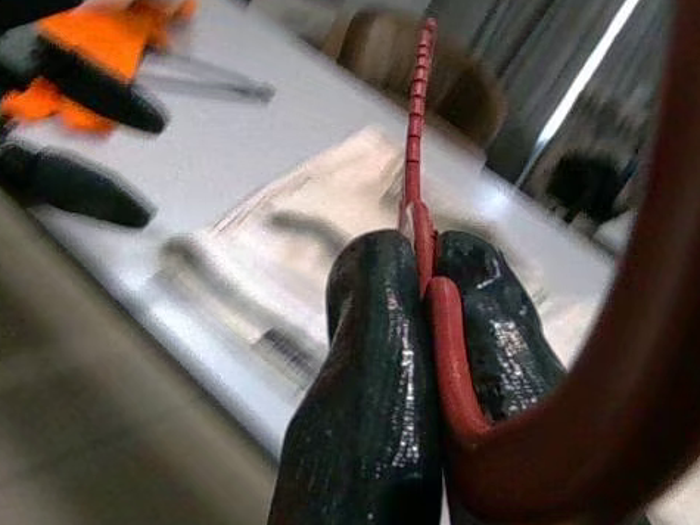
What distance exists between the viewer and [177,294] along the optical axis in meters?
0.357

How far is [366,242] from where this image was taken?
85 millimetres

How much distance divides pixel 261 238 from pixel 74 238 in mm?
122

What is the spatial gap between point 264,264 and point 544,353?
348 millimetres

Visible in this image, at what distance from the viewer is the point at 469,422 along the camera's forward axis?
0.198ft

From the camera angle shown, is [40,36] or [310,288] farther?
[310,288]

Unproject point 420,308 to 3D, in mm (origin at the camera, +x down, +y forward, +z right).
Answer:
(6, 74, 9)

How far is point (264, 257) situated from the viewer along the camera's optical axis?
0.413 metres

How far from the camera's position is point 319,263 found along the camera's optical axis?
1.428ft

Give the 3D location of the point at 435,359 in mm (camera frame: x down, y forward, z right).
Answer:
(11, 67, 9)

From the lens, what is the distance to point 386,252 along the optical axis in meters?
0.081

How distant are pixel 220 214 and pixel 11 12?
0.724 ft

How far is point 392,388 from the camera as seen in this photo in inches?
2.42

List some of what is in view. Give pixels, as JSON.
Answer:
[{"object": "red wire", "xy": [414, 111]}]

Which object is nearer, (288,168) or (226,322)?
(226,322)

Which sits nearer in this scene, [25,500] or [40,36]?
[40,36]

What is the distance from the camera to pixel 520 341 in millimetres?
68
